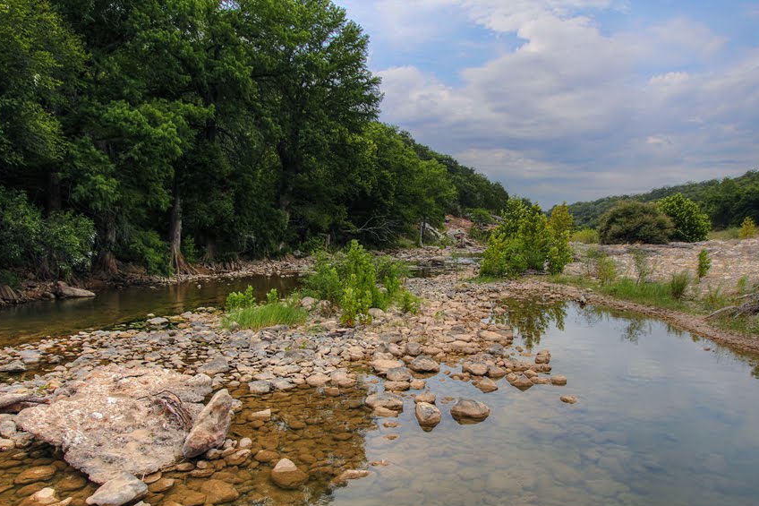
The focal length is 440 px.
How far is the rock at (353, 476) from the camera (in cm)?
435.5
